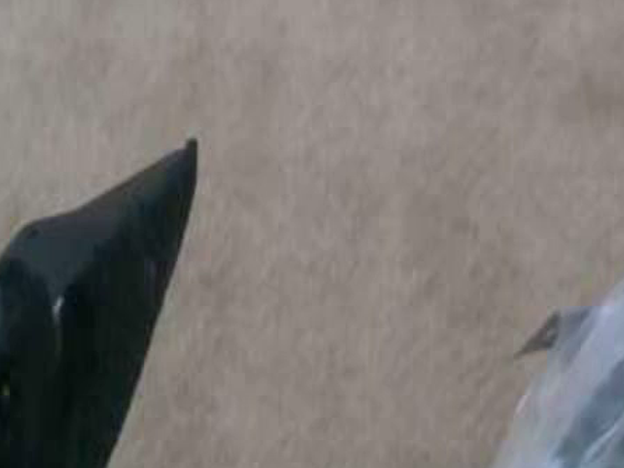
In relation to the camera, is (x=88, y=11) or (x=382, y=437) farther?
(x=88, y=11)

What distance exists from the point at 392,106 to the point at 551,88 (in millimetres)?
112

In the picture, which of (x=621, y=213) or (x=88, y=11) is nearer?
(x=621, y=213)

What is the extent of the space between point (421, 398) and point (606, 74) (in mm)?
208

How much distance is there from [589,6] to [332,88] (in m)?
0.192

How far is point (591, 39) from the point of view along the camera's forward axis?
0.449 metres

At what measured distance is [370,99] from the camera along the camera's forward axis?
0.486 meters

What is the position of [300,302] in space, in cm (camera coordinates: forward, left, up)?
(45.3, 0.6, -3.3)

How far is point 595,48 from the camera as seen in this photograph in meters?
0.446

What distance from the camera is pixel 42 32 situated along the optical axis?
599 mm

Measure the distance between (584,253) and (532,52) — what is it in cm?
12.1

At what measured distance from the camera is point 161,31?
0.563 meters

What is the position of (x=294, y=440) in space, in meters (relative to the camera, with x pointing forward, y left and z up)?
(0.424, 0.009, -0.094)

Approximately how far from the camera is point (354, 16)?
515 millimetres

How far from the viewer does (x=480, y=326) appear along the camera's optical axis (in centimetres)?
41.2

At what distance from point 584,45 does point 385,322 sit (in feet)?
0.661

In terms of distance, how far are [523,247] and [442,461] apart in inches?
4.40

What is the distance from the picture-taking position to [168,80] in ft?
1.784

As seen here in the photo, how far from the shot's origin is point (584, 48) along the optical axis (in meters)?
0.448

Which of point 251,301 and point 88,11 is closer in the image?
point 251,301

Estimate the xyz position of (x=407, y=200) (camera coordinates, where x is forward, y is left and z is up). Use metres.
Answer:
(0.452, -0.066, 0.017)
